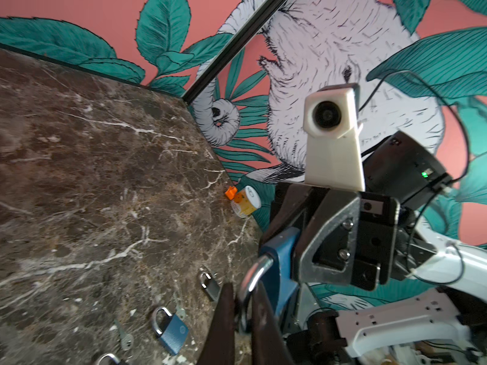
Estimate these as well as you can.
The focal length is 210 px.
Should the gripper head right in the camera's view if it wants to get sideways closer to the blue metal padlock @ (173, 336)?
Answer: No.
Would a small move of the gripper to the camera's right take it farther from the grey padlock @ (209, 284)?
Answer: Yes.
